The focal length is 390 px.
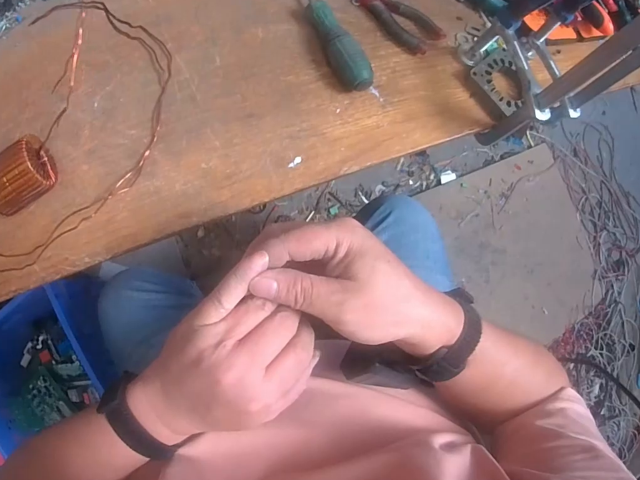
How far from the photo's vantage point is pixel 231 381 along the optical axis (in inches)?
7.76

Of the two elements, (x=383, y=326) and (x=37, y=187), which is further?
(x=37, y=187)

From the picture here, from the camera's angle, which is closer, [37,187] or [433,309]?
[433,309]

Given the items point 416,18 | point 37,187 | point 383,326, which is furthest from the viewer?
point 416,18

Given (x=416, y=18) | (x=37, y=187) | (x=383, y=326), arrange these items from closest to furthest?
(x=383, y=326) < (x=37, y=187) < (x=416, y=18)

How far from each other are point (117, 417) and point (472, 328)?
10.08 inches

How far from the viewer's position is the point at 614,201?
116.0cm

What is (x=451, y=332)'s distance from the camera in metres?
0.243

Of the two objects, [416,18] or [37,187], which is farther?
[416,18]

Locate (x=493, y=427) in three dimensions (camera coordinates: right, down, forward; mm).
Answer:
(159, 170, 294)

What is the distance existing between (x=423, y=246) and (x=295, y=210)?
584mm

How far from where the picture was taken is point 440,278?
53.4 centimetres

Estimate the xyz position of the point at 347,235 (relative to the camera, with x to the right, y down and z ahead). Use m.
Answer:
(0.016, -0.003, 0.221)

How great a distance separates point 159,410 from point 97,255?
0.170 m

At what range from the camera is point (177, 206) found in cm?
32.7

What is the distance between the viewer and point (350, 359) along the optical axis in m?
0.279

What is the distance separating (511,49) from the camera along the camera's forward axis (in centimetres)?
30.2

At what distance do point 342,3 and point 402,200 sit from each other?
1.076 ft

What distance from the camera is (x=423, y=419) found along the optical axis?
0.273 m

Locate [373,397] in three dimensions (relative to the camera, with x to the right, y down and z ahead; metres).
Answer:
(0.044, 0.126, 0.288)

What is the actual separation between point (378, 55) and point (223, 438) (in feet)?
1.250

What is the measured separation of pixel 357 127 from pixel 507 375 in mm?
262

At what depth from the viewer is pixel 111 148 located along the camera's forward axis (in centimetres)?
32.1
